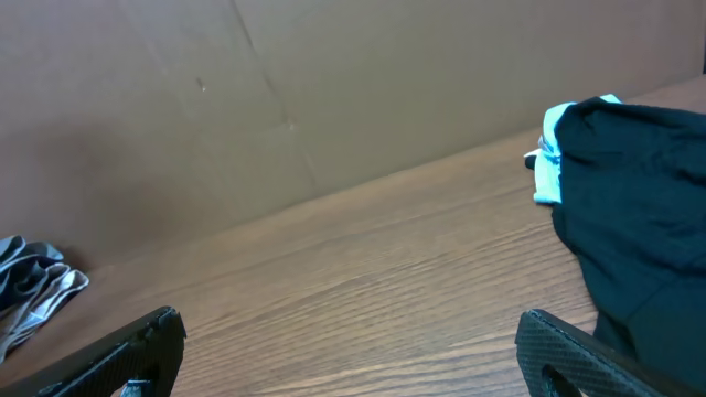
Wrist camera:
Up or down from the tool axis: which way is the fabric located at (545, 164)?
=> down
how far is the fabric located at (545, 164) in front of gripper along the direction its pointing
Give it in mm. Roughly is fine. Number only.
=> 363
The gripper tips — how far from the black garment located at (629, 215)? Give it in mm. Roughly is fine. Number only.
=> 316
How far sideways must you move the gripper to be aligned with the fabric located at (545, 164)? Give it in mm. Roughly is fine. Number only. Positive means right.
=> 249
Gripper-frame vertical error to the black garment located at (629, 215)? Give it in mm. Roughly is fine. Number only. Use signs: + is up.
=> -68
